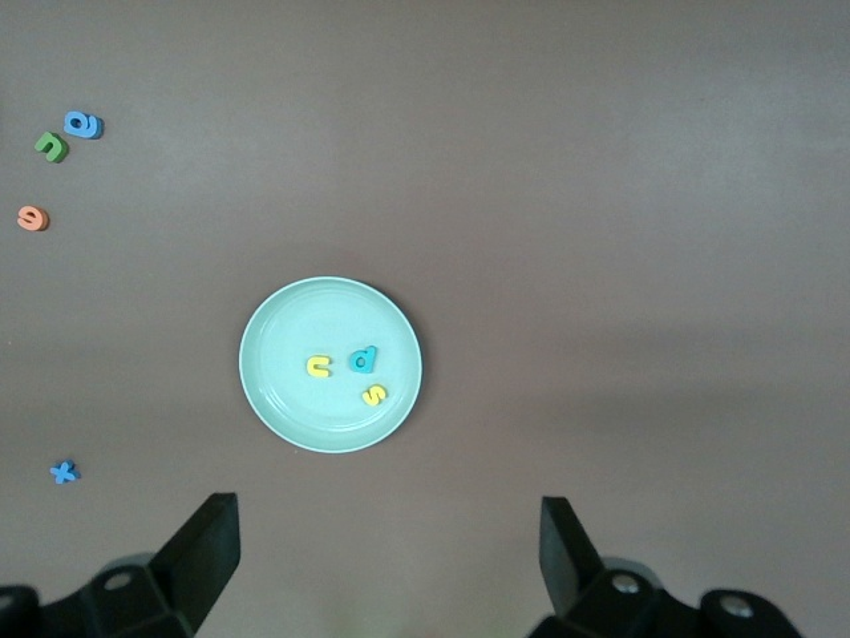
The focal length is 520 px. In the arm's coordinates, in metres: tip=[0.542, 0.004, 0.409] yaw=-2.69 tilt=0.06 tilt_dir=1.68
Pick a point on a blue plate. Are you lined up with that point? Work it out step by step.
Blue plate: pixel (328, 351)
Spot straight below the gripper: (421, 312)
Gap right in the image ≈ -0.104 m
Gap up in the image ≈ -0.043 m
Image right, in the arm's axes = (cos(yaw), sin(yaw)) = (cos(-2.69), sin(-2.69)) = (-0.900, -0.436)
Image up, in the arm's axes = (-sin(yaw), cos(yaw)) = (0.436, -0.900)
Move = gap right × image right + gap up × image up = -0.104 × (-0.900, -0.436) + (-0.043) × (0.436, -0.900) = (0.075, 0.084) m
New position = tip + move = (0.542, 0.004) + (0.075, 0.084) = (0.617, 0.088) m
Distance to move = √(0.075² + 0.084²) = 0.113 m
Lined up (within 0.02 m)? 0.113 ≥ 0.02, so no
